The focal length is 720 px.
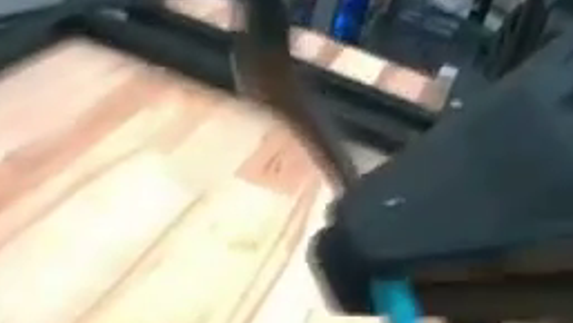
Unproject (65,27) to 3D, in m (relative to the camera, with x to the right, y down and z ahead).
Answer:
(-0.169, -0.102, 0.615)

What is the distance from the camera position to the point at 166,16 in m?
0.666

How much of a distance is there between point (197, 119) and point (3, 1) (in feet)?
7.401

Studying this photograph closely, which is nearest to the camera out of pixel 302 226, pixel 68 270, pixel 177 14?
pixel 68 270

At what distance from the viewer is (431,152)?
0.334ft

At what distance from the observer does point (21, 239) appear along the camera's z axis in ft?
1.334

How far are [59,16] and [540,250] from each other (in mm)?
571

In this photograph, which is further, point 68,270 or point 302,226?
point 302,226

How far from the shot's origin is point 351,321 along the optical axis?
402 mm

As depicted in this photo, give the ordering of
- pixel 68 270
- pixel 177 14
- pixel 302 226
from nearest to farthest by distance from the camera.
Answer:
pixel 68 270
pixel 302 226
pixel 177 14

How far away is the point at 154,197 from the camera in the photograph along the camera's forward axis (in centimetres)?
46.4

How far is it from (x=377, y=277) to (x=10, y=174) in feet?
1.302

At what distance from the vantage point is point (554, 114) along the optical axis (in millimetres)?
103

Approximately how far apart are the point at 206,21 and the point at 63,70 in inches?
5.98

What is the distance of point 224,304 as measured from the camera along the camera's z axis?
0.394 metres

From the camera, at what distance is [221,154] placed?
0.526 meters

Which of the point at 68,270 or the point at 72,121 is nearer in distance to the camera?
the point at 68,270

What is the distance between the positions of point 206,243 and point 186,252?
1.5 cm

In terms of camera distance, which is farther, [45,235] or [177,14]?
[177,14]

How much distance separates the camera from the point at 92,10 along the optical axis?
0.636 m

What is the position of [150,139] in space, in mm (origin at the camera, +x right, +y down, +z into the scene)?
(-91, -14, 522)

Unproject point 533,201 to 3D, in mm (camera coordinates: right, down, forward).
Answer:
(34, 5, 96)

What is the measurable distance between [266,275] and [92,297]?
3.78 inches
